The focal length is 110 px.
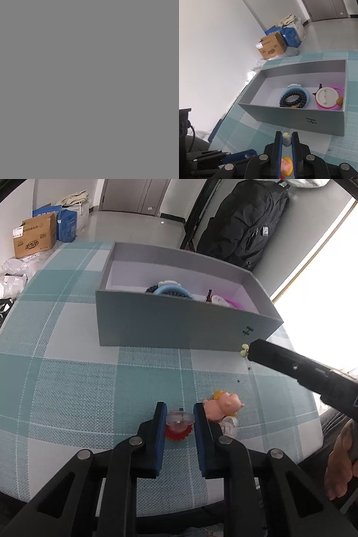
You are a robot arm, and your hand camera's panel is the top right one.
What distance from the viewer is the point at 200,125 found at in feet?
2.96

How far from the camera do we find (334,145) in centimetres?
11.9

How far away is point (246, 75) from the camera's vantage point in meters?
1.22

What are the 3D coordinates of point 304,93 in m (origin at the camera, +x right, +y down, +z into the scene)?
(0.068, 0.007, 0.202)

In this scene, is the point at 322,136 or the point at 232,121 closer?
the point at 322,136

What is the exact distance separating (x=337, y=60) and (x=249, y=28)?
1.28 m

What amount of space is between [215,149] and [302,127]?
246mm

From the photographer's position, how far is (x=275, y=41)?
3.620 ft

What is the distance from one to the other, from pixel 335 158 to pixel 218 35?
3.973 ft

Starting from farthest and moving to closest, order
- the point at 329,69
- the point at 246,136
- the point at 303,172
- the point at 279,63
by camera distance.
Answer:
the point at 279,63, the point at 246,136, the point at 329,69, the point at 303,172

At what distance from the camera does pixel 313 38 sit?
4.550ft

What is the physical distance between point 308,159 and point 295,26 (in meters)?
1.57

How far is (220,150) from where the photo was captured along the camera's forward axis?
0.17 m

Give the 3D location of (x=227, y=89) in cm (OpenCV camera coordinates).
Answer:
(-41.2, -0.6, 109.5)

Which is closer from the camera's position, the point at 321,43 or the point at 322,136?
the point at 322,136

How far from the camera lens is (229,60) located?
3.531 feet

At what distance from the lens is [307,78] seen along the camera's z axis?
0.683 feet

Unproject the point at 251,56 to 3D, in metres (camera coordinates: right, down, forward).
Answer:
(-0.197, -0.373, 1.252)

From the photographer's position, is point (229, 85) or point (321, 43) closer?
point (229, 85)

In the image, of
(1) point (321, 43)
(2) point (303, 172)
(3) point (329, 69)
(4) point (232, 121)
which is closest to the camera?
(2) point (303, 172)

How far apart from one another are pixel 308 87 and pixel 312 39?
1.45 meters

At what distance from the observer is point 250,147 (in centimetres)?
19.8

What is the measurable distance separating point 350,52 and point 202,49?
1080 mm
